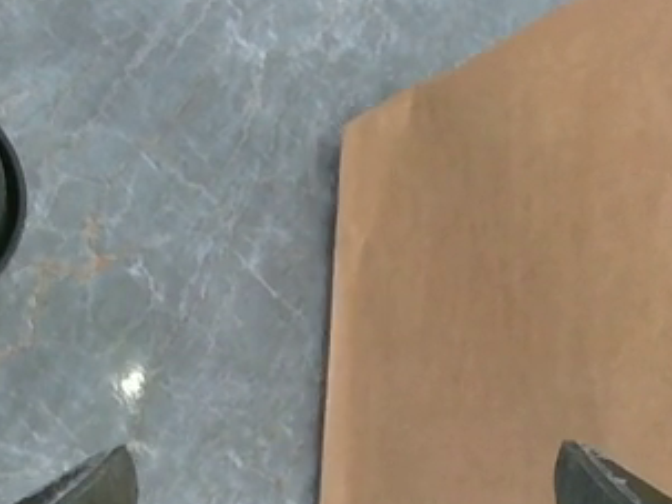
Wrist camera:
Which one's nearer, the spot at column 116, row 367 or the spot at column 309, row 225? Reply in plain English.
It's the spot at column 116, row 367.
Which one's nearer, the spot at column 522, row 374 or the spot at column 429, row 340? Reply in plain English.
It's the spot at column 522, row 374.
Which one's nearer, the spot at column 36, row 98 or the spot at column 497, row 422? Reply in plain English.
It's the spot at column 497, row 422.
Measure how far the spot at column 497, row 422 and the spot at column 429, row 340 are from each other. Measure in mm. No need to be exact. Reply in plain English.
Around 62 mm.
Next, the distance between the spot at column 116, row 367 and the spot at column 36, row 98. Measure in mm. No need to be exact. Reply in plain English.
Looks like 135 mm.
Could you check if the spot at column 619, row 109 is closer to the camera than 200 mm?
no
